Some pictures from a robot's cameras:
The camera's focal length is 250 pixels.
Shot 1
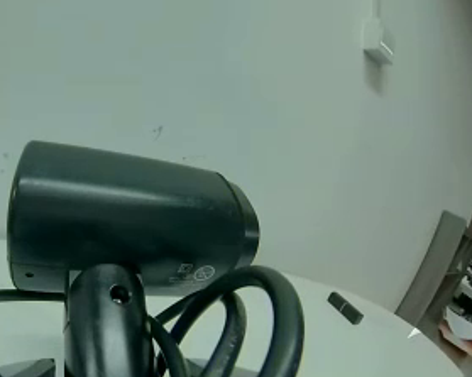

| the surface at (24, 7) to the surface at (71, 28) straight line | 7.9 centimeters |
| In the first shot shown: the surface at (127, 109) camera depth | 37.6 centimeters |
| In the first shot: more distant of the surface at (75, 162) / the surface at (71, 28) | The surface at (71, 28) |
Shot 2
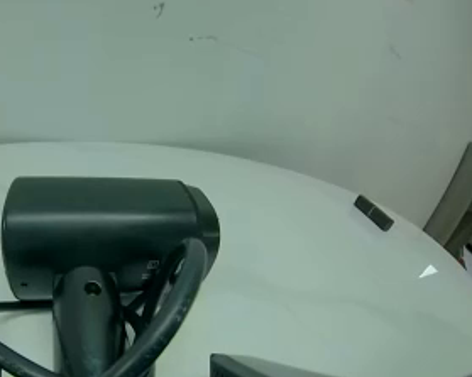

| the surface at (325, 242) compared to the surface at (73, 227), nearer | The surface at (73, 227) |
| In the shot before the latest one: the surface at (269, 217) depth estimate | 58.9 centimeters |
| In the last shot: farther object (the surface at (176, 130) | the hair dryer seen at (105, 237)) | The surface at (176, 130) |
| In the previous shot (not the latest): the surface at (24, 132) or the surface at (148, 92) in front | The surface at (24, 132) |
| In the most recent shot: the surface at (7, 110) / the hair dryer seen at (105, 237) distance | 33.0 centimeters |
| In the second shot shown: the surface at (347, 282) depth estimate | 29.5 centimeters |
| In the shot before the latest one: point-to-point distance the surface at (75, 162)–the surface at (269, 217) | 51.9 centimeters |
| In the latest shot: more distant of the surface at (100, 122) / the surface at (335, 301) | The surface at (100, 122) |
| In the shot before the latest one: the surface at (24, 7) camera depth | 25.6 centimeters |
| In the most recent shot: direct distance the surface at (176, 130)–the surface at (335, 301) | 33.7 centimeters |
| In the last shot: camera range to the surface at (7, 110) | 26.8 centimeters |
